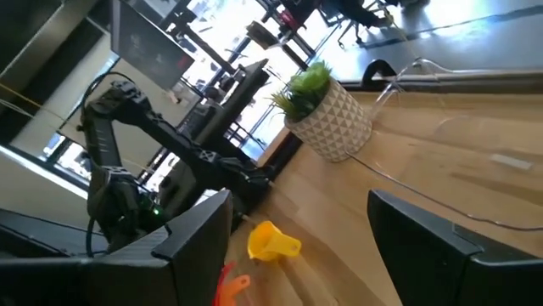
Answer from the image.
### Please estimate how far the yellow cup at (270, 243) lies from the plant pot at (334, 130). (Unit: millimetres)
235 millimetres

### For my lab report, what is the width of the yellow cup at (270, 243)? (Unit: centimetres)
6.1 centimetres

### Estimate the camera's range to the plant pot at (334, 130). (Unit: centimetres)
50.4 centimetres

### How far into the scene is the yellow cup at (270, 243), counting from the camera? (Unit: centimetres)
48.9 centimetres

